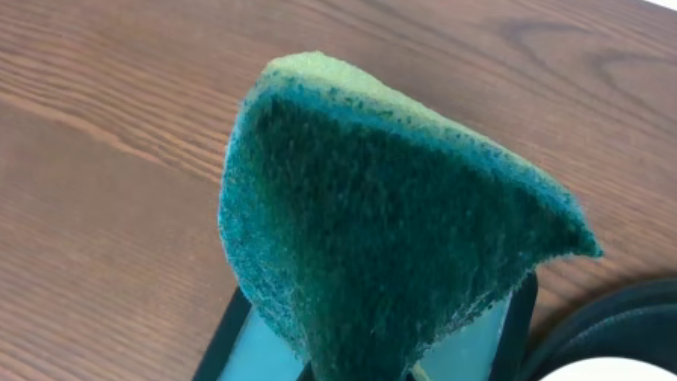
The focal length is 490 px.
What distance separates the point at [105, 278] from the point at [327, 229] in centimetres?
Measured point to point, the point at [105, 278] and the point at [327, 229] are 33.7 cm apart.
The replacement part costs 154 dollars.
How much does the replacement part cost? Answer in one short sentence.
The replacement part costs 154 dollars.
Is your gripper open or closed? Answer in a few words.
Closed around an object
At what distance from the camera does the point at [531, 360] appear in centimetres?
Along the camera's viewing axis, the point at [531, 360] is 33.5 cm out.
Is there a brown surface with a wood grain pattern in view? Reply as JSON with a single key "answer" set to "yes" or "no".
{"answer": "yes"}
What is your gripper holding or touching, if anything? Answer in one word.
Sponge
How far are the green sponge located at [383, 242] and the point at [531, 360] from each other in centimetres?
The green sponge located at [383, 242] and the point at [531, 360] sit about 31.2 cm from each other.
